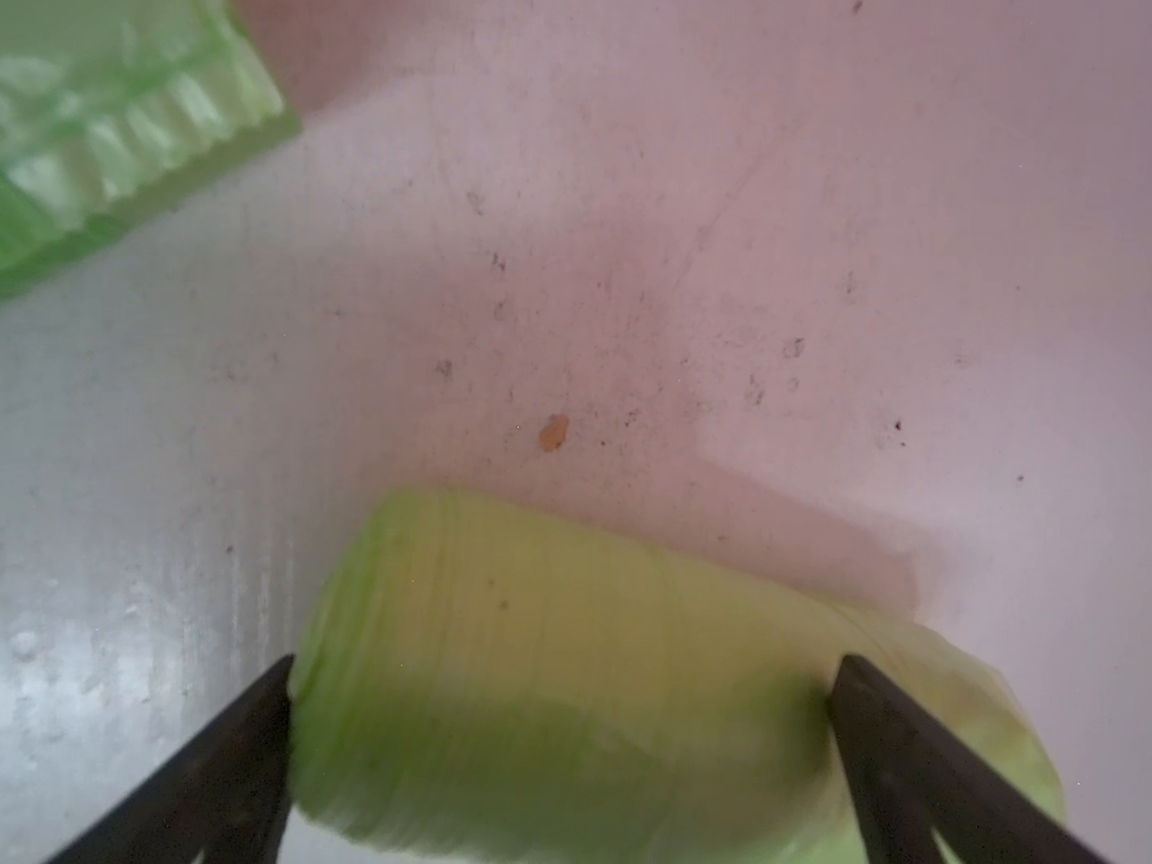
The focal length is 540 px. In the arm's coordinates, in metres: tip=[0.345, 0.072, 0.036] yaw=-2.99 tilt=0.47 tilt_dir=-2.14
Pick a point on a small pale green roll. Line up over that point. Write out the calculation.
Small pale green roll: pixel (558, 693)
Spot straight below the gripper: (571, 688)
Gap right in the image ≈ -0.006 m
Gap up in the image ≈ 0.008 m
Image right, in the arm's axes = (cos(yaw), sin(yaw)) = (cos(-2.99), sin(-2.99)) = (-0.989, -0.151)
Image up, in the arm's axes = (-sin(yaw), cos(yaw)) = (0.151, -0.989)
Move = gap right × image right + gap up × image up = -0.006 × (-0.989, -0.151) + 0.008 × (0.151, -0.989) = (0.007, -0.007) m
New position = tip + move = (0.345, 0.072) + (0.007, -0.007) = (0.352, 0.065) m
Distance to move = √(0.007² + (-0.007)²) = 0.010 m
Already lined up (within 0.02 m)? 0.010 < 0.02, so yes
